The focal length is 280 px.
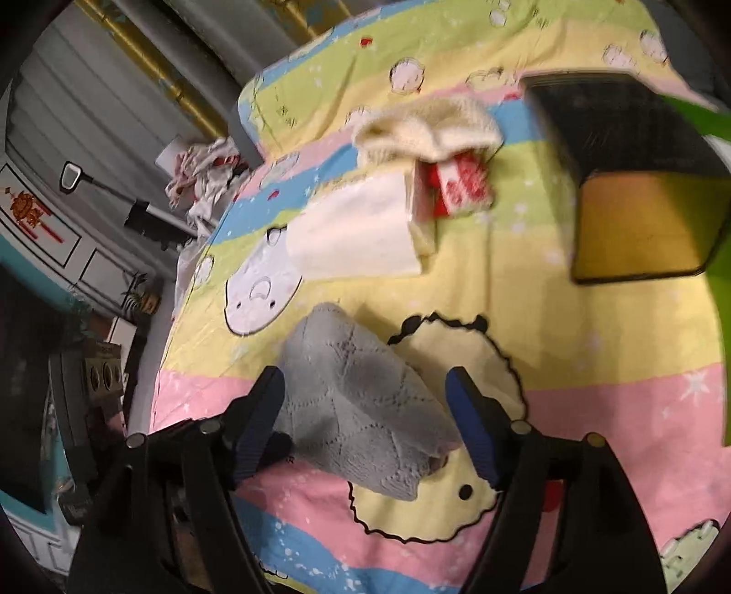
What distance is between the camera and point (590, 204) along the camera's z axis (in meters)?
0.10

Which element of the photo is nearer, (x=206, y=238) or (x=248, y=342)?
(x=248, y=342)

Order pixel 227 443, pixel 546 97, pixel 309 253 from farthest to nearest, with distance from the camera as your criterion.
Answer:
pixel 309 253, pixel 546 97, pixel 227 443

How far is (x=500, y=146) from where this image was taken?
0.792 ft

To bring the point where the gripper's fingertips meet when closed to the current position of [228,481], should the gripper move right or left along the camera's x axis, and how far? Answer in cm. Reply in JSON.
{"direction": "left", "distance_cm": 4.0}

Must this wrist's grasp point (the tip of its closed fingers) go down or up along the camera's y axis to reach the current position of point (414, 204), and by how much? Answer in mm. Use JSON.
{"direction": "up", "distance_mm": 105}

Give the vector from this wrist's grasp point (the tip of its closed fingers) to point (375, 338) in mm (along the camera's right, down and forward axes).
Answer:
(4, -14, 34)

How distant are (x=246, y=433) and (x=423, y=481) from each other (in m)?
0.11

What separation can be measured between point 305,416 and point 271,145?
2.032 feet

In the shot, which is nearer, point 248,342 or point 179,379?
point 248,342

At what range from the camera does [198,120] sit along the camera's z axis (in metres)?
0.86

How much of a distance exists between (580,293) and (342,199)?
195 mm

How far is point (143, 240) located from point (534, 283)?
2121mm

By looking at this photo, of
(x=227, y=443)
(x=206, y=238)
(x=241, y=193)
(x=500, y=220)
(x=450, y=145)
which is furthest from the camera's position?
(x=206, y=238)

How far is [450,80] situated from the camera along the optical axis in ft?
1.21

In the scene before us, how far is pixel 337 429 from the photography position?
141 mm

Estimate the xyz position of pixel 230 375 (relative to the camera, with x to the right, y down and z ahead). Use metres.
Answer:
(-0.150, 0.084, 0.275)

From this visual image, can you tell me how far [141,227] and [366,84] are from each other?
1.19m

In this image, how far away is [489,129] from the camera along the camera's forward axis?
0.17 metres

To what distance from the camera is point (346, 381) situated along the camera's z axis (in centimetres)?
14.5

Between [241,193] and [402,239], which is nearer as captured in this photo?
[402,239]

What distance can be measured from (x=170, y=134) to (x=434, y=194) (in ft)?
4.53

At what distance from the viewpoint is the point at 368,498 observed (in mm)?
141

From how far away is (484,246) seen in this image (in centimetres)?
19.8

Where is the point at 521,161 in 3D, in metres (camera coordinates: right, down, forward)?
(0.151, -0.135, 0.219)

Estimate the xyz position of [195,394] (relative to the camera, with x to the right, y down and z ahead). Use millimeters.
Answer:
(-213, 117, 286)

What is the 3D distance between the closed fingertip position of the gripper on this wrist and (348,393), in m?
0.02
